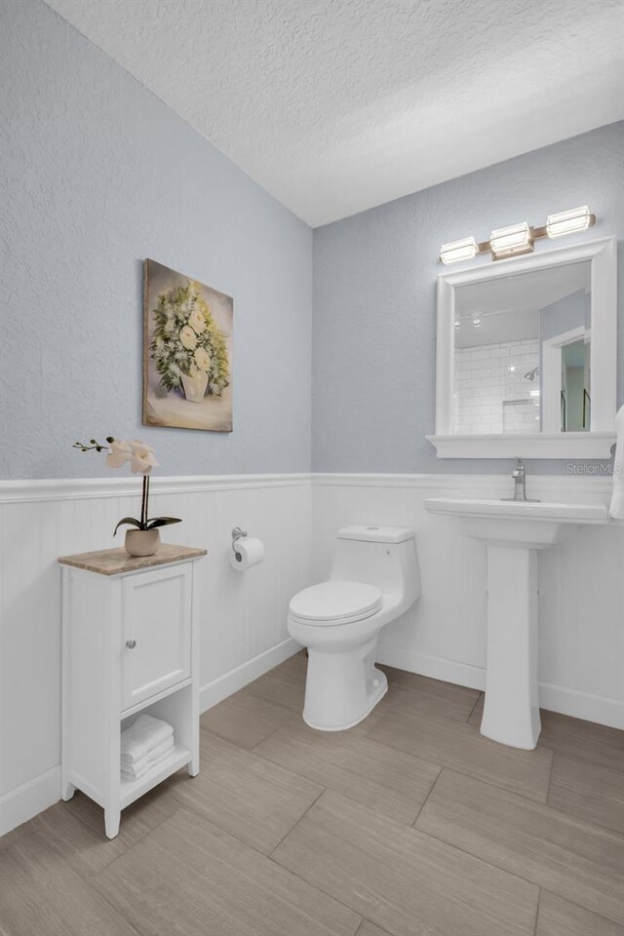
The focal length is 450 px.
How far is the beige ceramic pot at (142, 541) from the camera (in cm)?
141.0
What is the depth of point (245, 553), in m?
2.03
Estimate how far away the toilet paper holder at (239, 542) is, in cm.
208.8
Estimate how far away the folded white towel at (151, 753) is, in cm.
143.0
